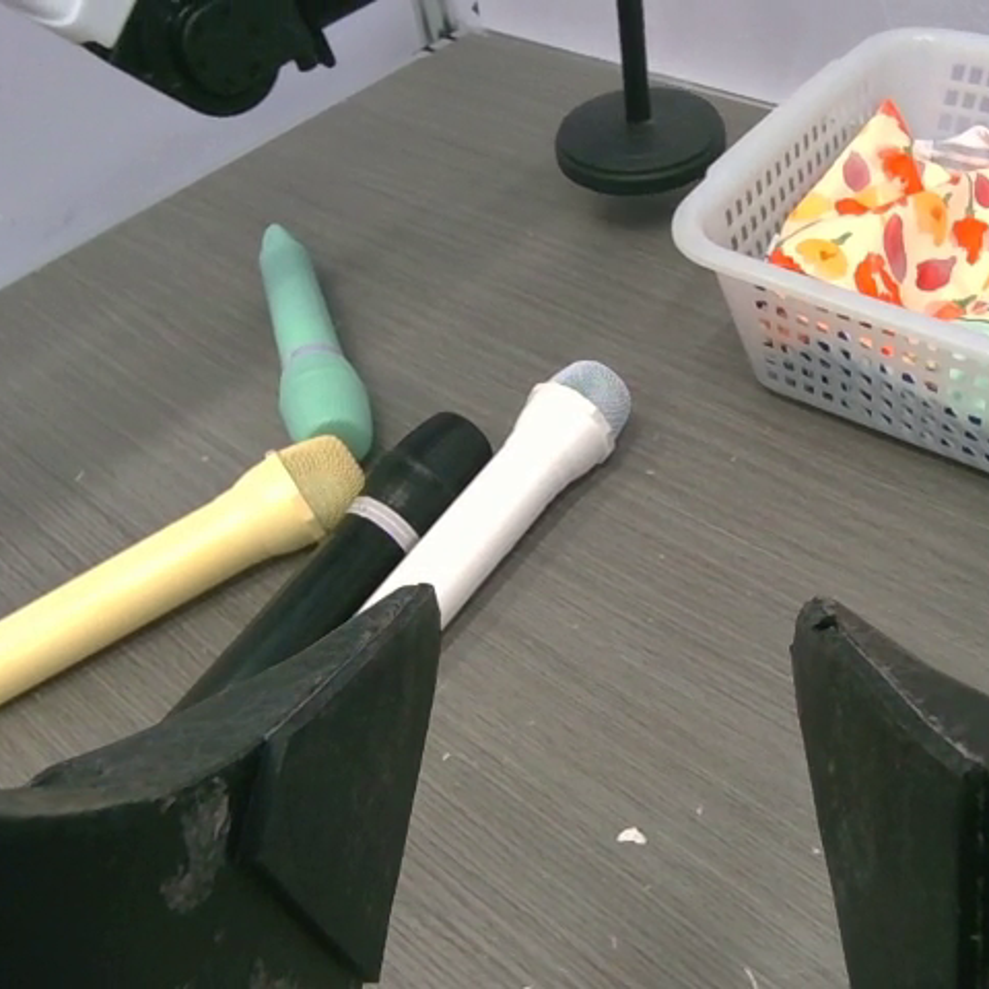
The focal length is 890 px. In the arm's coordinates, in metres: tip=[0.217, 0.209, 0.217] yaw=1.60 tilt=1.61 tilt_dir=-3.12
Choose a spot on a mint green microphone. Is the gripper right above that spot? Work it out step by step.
Mint green microphone: at (322, 392)
Spot straight below the gripper: (671, 966)
Offset right in the image ≈ -0.165 m
Offset up in the image ≈ 0.257 m
Image right, in the arm's axes = (cos(yaw), sin(yaw)) = (cos(1.60), sin(1.60)) = (-0.029, 1.000)
Image up, in the arm's axes = (-sin(yaw), cos(yaw)) = (-1.000, -0.029)
Move = offset right * image right + offset up * image up = -0.165 * (-0.029, 1.000) + 0.257 * (-1.000, -0.029) = (-0.252, -0.172) m
Target = tip + move = (0.217, 0.209) + (-0.252, -0.172) = (-0.035, 0.037) m
Length of the move = sqrt((-0.252)^2 + (-0.172)^2) = 0.305 m
Lined up (within 0.02 m)? 0.305 >= 0.02, so no
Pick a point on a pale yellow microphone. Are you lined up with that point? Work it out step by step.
Pale yellow microphone: at (279, 509)
Spot straight below the gripper: (671, 966)
Offset right in the image ≈ -0.171 m
Offset up in the image ≈ 0.184 m
Image right, in the arm's axes = (cos(yaw), sin(yaw)) = (cos(1.60), sin(1.60)) = (-0.029, 1.000)
Image up, in the arm's axes = (-sin(yaw), cos(yaw)) = (-1.000, -0.029)
Move = offset right * image right + offset up * image up = -0.171 * (-0.029, 1.000) + 0.184 * (-1.000, -0.029) = (-0.179, -0.176) m
Target = tip + move = (0.217, 0.209) + (-0.179, -0.176) = (0.038, 0.033) m
Length of the move = sqrt((-0.179)^2 + (-0.176)^2) = 0.251 m
Lined up (within 0.02 m)? 0.251 >= 0.02, so no
